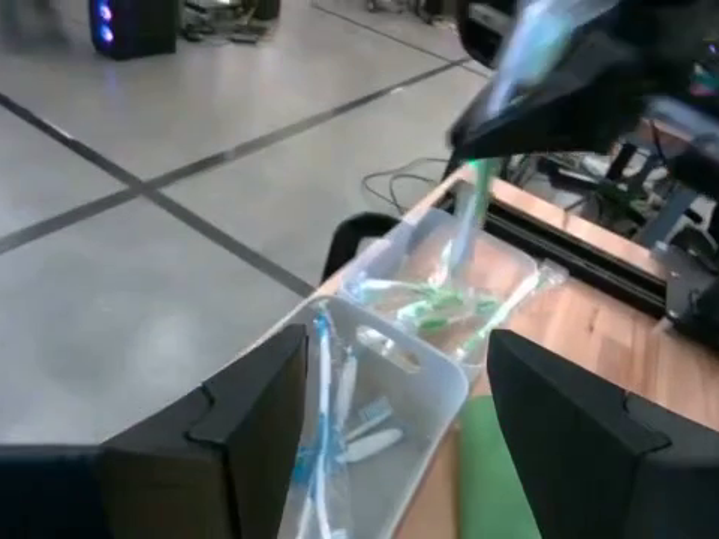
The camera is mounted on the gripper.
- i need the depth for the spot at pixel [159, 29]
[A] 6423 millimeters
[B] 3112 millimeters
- [B] 3112 millimeters
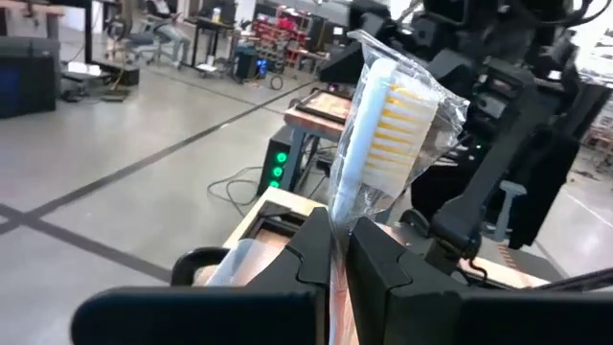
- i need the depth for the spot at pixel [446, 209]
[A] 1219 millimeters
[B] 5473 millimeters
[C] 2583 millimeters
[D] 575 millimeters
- [D] 575 millimeters
